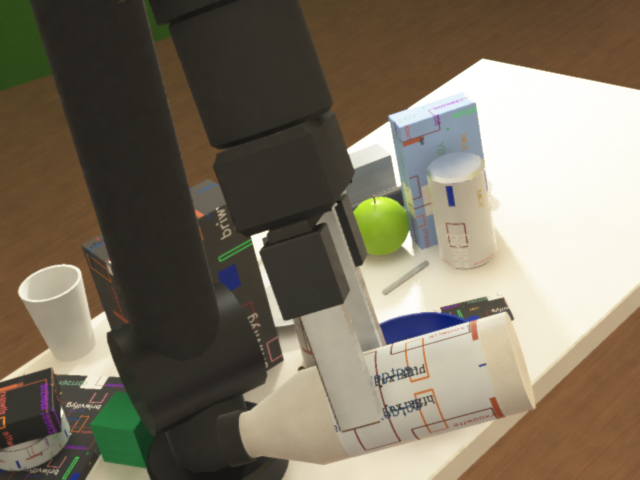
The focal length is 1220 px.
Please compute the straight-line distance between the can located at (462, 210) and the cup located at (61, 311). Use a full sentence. A string stretched from the can located at (462, 210) to the cup located at (61, 311) would measure 0.460 m.
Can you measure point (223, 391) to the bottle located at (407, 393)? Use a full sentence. The bottle located at (407, 393) lies at a distance from point (223, 391) of about 0.474 m.
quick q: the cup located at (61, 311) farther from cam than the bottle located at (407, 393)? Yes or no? Yes.
